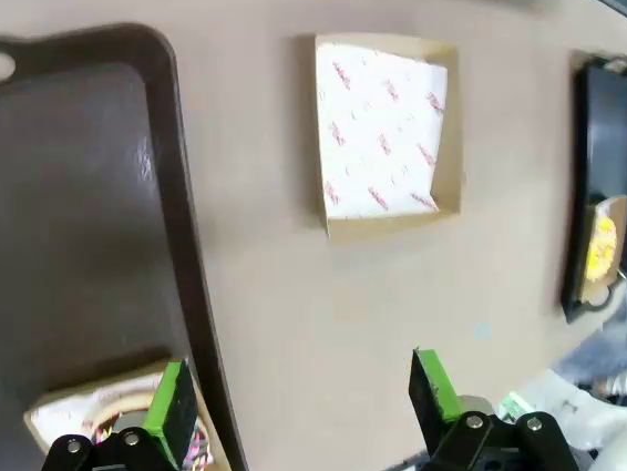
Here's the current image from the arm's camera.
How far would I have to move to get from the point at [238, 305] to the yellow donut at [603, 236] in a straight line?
507 mm.
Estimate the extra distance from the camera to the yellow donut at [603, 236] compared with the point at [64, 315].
235 mm.
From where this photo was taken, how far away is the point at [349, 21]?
274 mm.
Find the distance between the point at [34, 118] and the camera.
199 mm.
